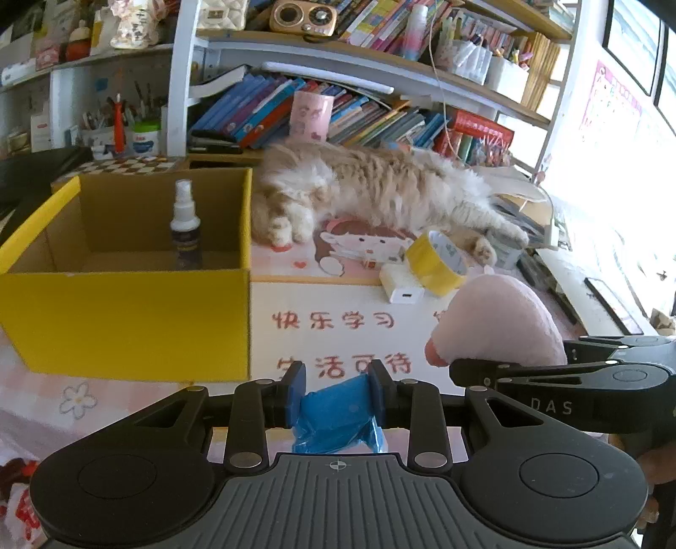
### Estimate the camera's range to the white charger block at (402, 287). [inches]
14.6 in

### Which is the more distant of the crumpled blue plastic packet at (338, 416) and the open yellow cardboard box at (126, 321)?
the open yellow cardboard box

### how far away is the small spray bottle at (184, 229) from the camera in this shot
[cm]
29.1 cm

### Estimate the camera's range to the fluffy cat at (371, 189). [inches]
20.2 in

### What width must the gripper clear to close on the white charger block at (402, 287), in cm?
4.3 cm

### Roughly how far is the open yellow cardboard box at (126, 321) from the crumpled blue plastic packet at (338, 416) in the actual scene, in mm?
163 mm

